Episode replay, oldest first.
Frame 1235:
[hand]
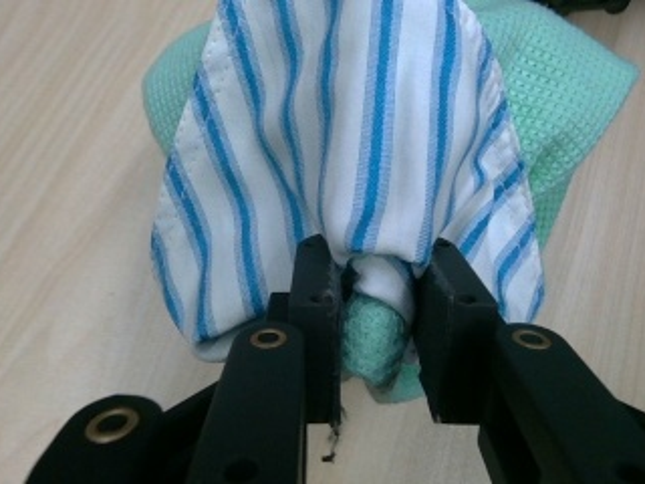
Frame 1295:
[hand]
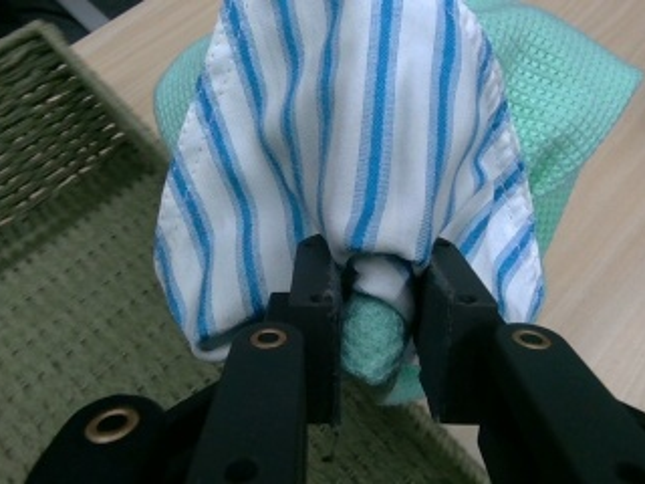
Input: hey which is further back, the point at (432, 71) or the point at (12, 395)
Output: The point at (12, 395).
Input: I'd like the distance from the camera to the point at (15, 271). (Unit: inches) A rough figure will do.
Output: Around 12 inches.
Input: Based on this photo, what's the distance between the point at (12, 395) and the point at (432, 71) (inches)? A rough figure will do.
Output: Around 13 inches.
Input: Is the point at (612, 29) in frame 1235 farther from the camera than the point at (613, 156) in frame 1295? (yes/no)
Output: No.
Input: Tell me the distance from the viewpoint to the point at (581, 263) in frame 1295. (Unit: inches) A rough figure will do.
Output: Around 12 inches.
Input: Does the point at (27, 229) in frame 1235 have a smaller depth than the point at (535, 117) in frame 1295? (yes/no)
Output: No.
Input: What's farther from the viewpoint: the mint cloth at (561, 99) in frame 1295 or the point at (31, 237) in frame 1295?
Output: The point at (31, 237) in frame 1295.
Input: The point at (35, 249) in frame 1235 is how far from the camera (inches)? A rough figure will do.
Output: Around 8 inches.
